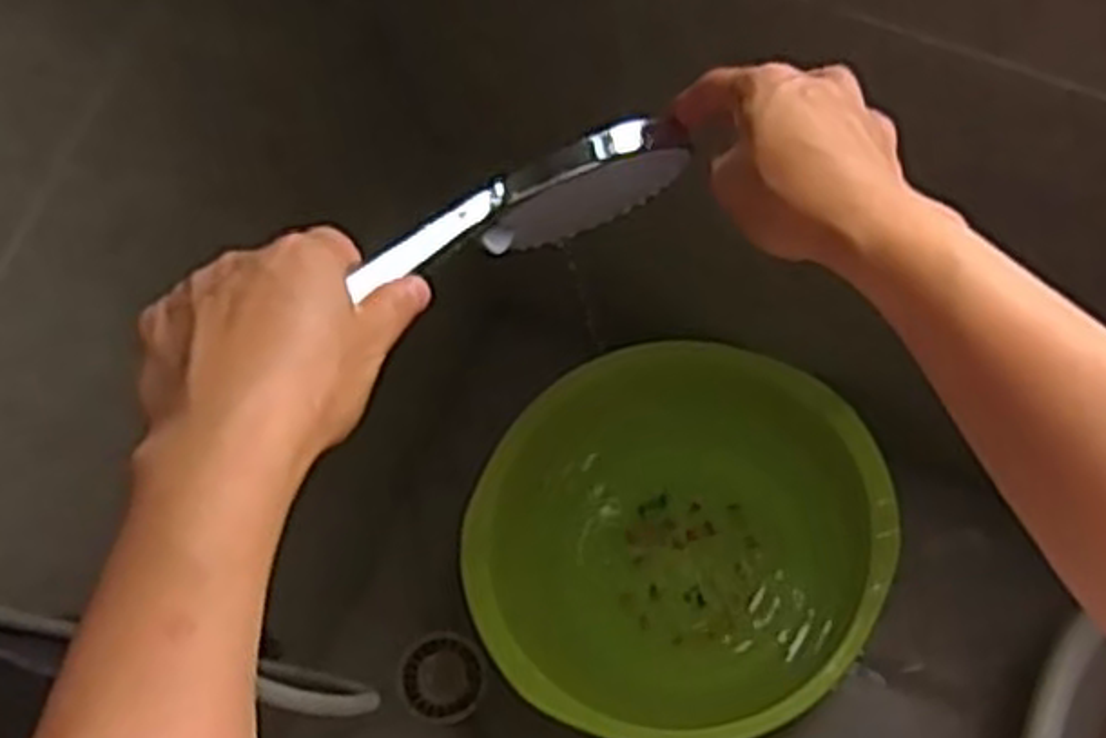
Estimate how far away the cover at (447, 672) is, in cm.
142.1
